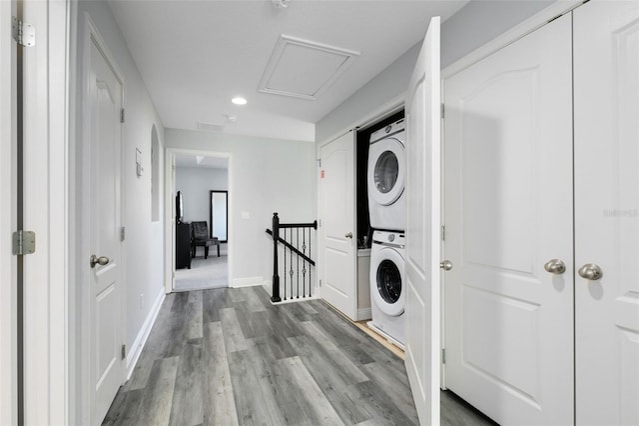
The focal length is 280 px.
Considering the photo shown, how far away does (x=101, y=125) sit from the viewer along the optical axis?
4.86 feet

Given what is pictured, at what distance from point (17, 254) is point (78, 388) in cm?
64

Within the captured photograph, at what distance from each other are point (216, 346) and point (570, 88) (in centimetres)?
280

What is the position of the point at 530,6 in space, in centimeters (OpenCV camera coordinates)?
(97, -95, 131)

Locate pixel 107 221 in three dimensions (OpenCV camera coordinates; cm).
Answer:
(-116, 5, 155)

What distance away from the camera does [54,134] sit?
106cm

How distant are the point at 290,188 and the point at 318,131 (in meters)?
1.25

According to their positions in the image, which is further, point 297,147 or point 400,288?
point 297,147

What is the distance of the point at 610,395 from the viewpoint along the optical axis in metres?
1.08

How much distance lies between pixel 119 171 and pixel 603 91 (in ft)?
7.96

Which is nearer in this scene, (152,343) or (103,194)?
(103,194)

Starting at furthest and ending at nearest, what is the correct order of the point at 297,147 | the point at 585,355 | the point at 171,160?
the point at 297,147
the point at 171,160
the point at 585,355

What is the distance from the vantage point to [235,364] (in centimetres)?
211

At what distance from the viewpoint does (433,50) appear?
47.8 inches

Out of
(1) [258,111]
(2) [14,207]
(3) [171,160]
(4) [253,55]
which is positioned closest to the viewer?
(2) [14,207]

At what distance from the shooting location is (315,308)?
132 inches

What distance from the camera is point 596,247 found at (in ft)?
3.65

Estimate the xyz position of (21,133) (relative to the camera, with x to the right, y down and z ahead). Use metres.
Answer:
(-1.06, -0.28, 1.01)

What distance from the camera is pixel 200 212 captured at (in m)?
7.69

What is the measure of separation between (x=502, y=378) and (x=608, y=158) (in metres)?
1.12

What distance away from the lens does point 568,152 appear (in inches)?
46.9

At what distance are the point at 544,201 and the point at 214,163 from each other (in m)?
6.83

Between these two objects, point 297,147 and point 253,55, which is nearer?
point 253,55
